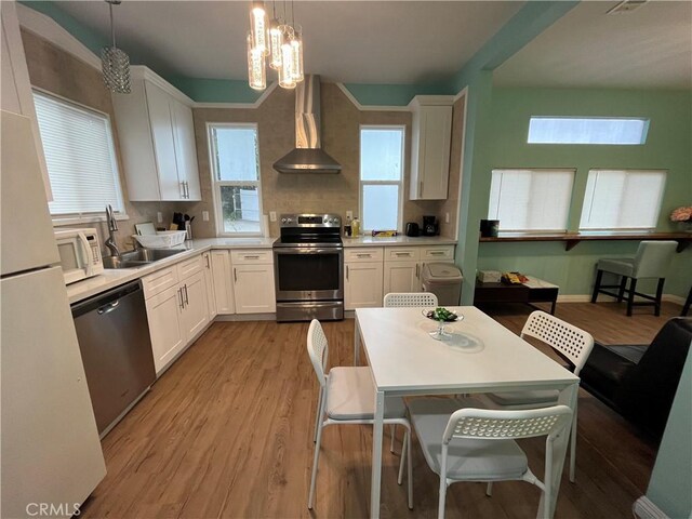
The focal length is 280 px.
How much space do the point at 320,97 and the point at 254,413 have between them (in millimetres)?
3388

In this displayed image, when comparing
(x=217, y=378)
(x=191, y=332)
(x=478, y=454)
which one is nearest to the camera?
(x=478, y=454)

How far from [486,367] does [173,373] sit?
2.36 metres

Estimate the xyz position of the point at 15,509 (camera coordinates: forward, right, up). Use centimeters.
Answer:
(95, -114, -86)

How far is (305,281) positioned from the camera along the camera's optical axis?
3.17 metres

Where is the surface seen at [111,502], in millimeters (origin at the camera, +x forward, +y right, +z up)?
(1299, -1100, -1141)

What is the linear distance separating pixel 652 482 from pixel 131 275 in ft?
9.59

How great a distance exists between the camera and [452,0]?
6.50 feet

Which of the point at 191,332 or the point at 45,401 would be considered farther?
the point at 191,332

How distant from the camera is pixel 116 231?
2.47 metres

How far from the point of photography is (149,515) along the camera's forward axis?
49.0 inches

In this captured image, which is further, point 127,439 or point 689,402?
point 127,439

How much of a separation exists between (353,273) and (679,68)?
409cm

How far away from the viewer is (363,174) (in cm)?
366

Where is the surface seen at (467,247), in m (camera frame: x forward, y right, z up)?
(3.04, 1.34, 0.14)

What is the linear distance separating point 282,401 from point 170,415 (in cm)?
73

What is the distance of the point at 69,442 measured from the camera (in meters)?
1.15

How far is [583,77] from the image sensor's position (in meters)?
3.16

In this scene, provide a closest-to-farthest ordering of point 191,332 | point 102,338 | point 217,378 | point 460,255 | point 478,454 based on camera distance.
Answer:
point 478,454
point 102,338
point 217,378
point 191,332
point 460,255

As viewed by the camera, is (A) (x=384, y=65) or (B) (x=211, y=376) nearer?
(B) (x=211, y=376)

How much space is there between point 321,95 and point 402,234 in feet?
6.64

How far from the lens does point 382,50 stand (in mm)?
2664

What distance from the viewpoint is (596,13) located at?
2.05 metres
